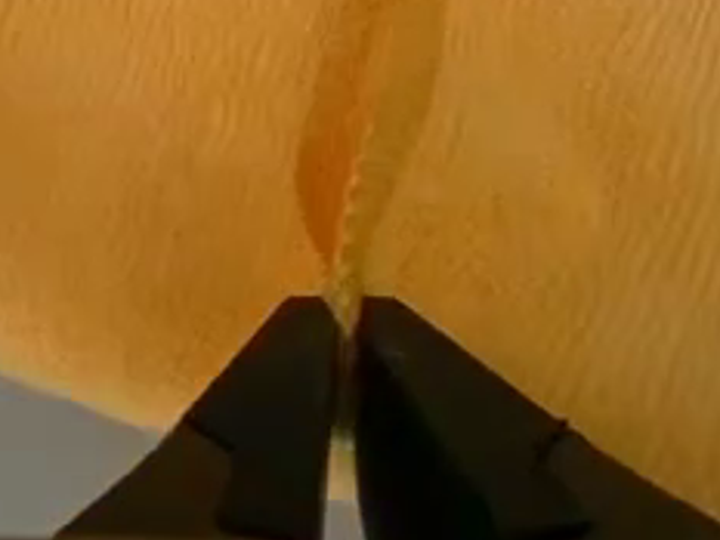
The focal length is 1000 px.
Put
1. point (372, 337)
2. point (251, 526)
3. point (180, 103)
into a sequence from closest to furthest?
1. point (251, 526)
2. point (372, 337)
3. point (180, 103)

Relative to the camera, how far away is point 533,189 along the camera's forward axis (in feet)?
0.434

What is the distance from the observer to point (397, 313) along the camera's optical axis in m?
0.101

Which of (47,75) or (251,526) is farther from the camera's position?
(47,75)

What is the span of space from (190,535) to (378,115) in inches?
3.18

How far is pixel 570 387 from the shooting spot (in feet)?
0.434

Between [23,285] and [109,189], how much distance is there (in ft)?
0.058

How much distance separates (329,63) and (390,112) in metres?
0.010

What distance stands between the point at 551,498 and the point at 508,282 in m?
0.068

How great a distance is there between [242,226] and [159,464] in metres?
0.066

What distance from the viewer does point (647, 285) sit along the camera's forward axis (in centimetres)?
13.2

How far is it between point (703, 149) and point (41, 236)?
0.087 meters

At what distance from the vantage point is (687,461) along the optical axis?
0.436 ft

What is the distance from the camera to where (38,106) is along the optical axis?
0.132m

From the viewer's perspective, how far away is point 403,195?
131 mm

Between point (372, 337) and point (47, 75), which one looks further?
point (47, 75)

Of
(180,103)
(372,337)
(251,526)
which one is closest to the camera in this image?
(251,526)

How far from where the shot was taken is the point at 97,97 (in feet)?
0.431

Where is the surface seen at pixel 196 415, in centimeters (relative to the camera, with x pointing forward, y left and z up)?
(7.7, 1.3, -1.1)

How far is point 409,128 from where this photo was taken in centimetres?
13.1

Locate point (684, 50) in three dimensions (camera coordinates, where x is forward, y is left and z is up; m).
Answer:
(0.131, -0.041, 0.028)

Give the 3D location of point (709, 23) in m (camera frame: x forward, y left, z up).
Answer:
(0.131, -0.044, 0.032)

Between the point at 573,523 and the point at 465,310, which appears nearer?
the point at 573,523
